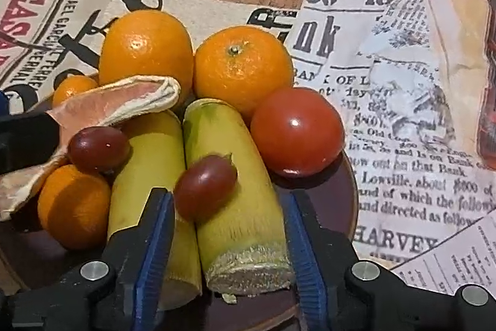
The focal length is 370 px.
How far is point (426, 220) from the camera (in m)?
0.171
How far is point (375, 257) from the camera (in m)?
0.160
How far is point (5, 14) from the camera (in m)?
0.328
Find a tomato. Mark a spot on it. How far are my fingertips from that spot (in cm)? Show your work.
Where the fingertips would meet: at (229, 213), depth ≈ 12.9 cm
Tomato: at (295, 128), depth ≈ 18.3 cm
Forward = object depth - fingertip depth = 18.3 - 12.9 = 5.4 cm
Right of the fingertips ≈ 3.3 cm
Down from the fingertips ≈ -2.7 cm
Distance = √(forward² + right² + down²) = √(5.4² + 3.3² + (-2.7)²) = 6.9 cm
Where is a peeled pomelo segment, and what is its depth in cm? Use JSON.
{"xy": [134, 96], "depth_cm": 17.1}
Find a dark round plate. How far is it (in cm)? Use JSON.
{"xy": [31, 254], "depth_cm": 14.0}
